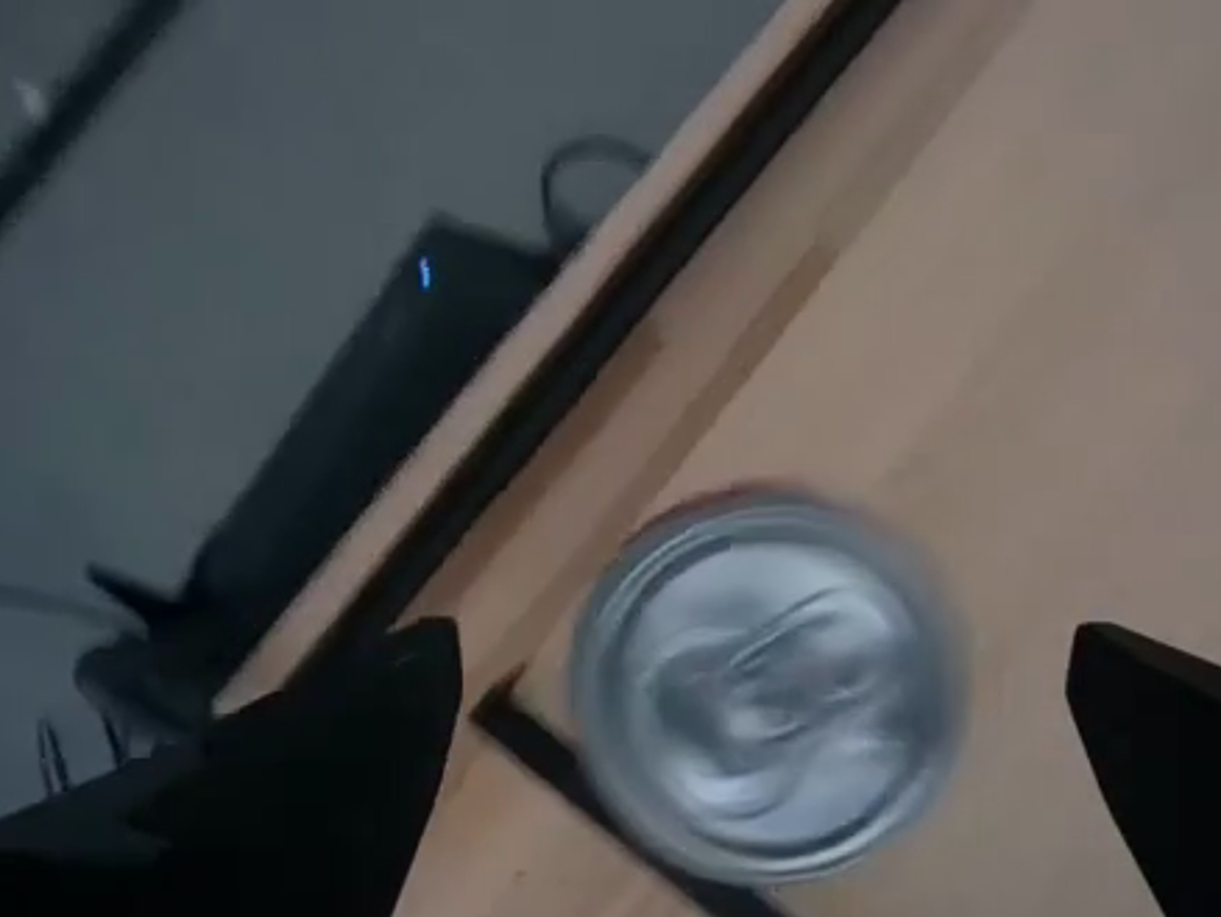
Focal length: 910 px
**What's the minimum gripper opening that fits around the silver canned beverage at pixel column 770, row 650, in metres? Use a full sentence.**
In reality, the silver canned beverage at pixel column 770, row 650 is 0.06 metres wide.

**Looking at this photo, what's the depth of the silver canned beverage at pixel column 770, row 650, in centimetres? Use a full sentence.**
The silver canned beverage at pixel column 770, row 650 sits 13 centimetres from the camera.

